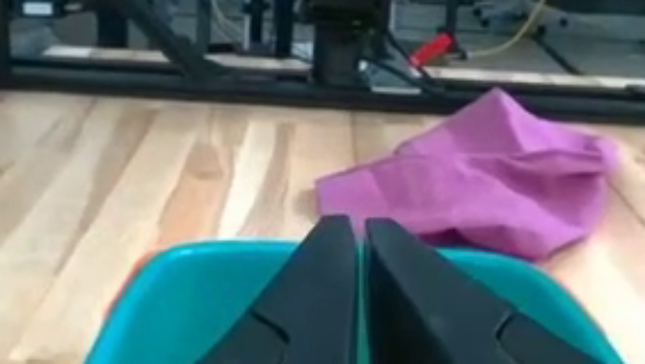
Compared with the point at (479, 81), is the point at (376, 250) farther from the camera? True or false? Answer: False.
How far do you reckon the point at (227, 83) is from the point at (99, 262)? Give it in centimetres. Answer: 34.0 centimetres.
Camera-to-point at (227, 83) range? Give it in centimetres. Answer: 76.8 centimetres.
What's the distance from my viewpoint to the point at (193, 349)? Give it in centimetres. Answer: 31.1 centimetres.
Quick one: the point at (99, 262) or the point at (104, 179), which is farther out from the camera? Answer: The point at (104, 179).
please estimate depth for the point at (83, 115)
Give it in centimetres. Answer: 70.2 centimetres.
